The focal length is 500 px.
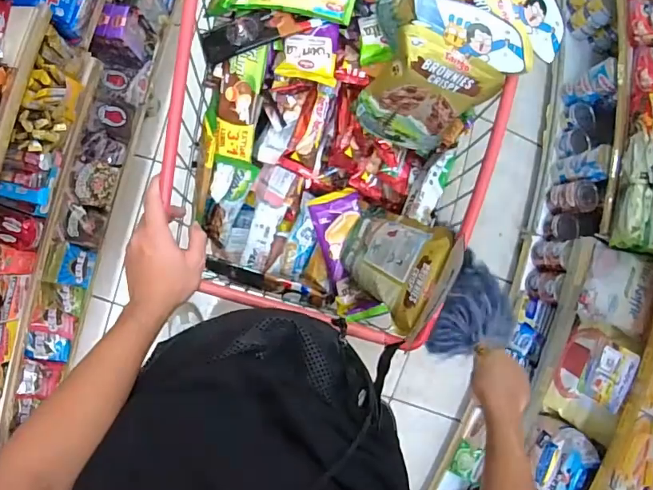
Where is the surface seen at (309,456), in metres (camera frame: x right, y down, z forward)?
(-0.006, 0.146, 0.324)

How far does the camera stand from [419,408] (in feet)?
4.11

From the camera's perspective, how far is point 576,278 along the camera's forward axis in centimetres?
94.9

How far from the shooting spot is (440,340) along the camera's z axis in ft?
2.28

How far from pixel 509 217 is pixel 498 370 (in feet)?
2.77

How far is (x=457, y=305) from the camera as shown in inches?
26.78

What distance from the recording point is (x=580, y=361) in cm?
90.2

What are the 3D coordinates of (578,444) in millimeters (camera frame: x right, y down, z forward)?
(504, 334, 790)

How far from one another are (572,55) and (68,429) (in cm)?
142.7

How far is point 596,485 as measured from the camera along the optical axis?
67.6 cm

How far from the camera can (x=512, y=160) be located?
134.8 centimetres

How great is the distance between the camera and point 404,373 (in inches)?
49.90

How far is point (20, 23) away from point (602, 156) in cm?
115.4

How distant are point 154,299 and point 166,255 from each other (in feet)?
0.15

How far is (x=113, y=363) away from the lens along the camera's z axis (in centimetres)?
38.6

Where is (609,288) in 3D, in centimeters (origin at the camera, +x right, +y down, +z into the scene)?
(57.9, 5.9, 86.9)
